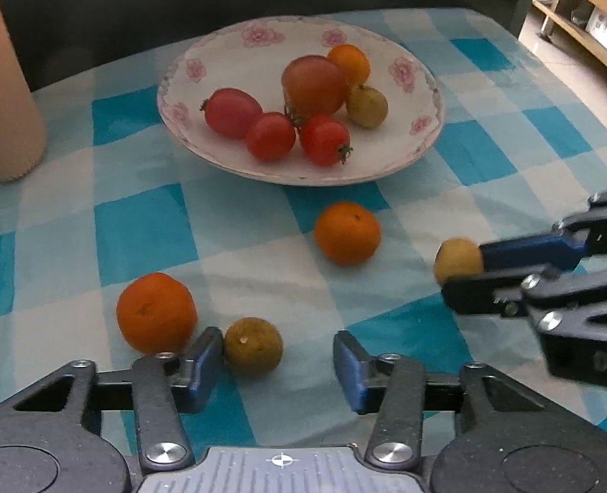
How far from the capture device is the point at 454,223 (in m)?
0.210

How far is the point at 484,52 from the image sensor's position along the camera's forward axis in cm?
31.7

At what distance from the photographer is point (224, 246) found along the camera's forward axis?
0.192m

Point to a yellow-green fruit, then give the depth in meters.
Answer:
(366, 106), 0.218 meters

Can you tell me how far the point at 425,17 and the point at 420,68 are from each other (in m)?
0.154

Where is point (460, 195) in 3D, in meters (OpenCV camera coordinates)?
(0.096, -0.031, 0.221)

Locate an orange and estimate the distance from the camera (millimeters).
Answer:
(157, 312), 145 millimeters

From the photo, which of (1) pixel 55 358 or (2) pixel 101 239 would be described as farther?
(2) pixel 101 239

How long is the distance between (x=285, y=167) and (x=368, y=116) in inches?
2.40

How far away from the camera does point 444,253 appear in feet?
0.526

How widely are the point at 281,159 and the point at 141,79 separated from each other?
15.2 cm

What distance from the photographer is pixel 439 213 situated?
0.213 meters

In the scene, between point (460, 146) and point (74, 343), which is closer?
point (74, 343)

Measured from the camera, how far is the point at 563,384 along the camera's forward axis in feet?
0.530

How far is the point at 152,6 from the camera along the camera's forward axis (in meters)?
0.248

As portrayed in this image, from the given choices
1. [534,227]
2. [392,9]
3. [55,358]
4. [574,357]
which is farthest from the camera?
[392,9]

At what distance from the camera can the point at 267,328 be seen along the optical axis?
0.154 m

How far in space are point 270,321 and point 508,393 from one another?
4.53 inches

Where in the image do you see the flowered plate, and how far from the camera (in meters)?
(231, 42), 0.256 meters

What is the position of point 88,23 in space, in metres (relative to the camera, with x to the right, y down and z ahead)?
(-0.168, -0.180, 0.234)

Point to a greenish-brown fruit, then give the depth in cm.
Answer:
(253,346), 14.8 cm
